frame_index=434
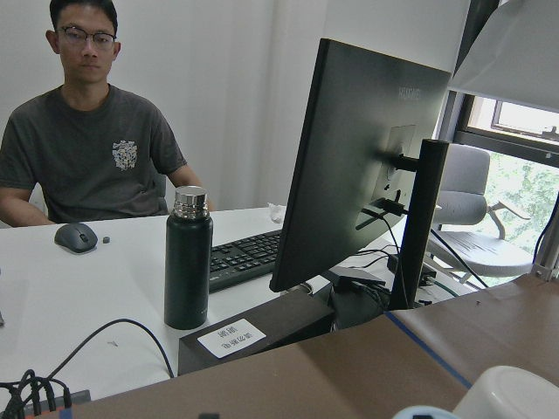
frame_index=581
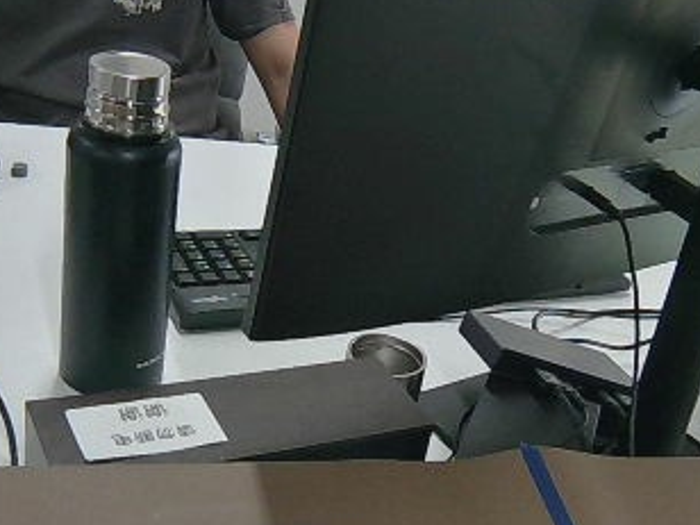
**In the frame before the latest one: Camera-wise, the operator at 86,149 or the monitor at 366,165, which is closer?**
The monitor.

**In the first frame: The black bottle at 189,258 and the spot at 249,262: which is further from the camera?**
The spot at 249,262.

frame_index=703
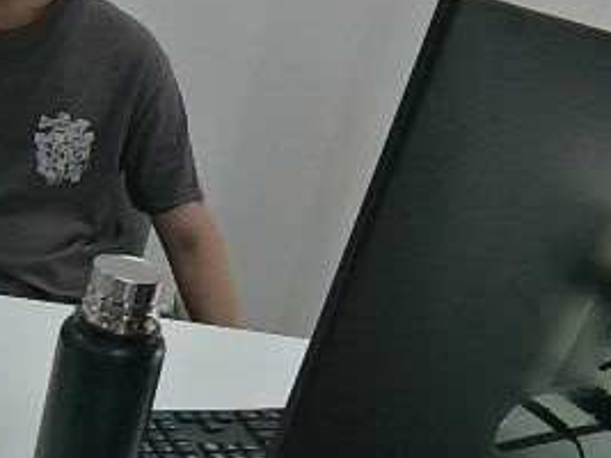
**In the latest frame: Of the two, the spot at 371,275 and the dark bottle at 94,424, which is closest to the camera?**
The spot at 371,275.

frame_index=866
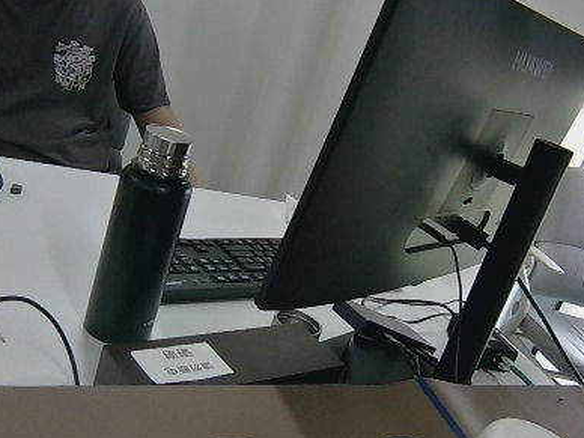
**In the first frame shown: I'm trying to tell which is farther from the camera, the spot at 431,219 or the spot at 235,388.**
The spot at 431,219.

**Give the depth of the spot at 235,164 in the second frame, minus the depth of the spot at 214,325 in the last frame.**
29.7 cm.

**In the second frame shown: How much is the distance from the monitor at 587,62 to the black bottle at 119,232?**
Approx. 30.3 cm.

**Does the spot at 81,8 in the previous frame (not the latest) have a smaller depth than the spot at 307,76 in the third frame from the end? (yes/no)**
No.

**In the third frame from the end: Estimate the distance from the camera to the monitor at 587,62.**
Approx. 58.3 cm.

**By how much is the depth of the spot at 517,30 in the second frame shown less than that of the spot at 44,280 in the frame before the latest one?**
88.6 cm.

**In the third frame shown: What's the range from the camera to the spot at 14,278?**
Approx. 141.0 cm.

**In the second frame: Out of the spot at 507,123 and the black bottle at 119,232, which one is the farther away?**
The black bottle at 119,232.

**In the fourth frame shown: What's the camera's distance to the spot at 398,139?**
Approx. 59.6 cm.

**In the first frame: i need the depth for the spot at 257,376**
Approx. 42.9 cm.

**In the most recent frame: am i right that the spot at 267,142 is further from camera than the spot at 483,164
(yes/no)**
Yes.

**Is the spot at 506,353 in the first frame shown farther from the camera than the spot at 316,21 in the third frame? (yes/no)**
No.

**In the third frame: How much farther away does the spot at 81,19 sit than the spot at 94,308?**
Approx. 77.6 cm.

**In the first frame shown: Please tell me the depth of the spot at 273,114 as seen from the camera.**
Approx. 210.2 cm.

